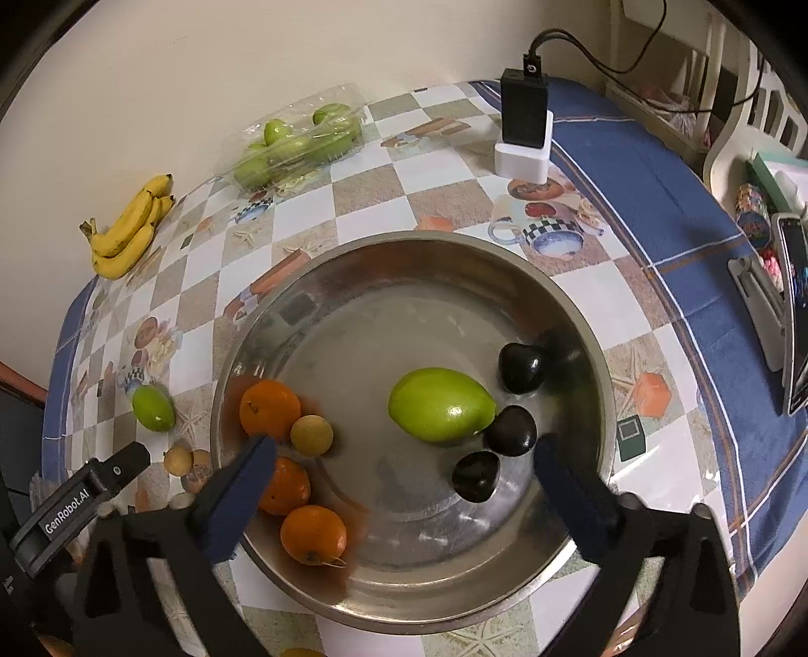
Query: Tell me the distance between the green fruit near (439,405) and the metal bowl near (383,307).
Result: Approximately 9.0 centimeters.
